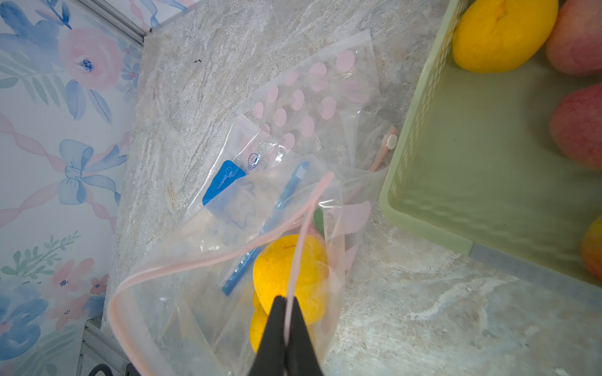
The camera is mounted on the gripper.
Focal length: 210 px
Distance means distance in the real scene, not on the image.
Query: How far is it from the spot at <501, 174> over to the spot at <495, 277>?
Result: 9.3 cm
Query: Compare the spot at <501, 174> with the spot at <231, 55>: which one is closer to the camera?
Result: the spot at <501, 174>
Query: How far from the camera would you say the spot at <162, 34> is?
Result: 54.1 cm
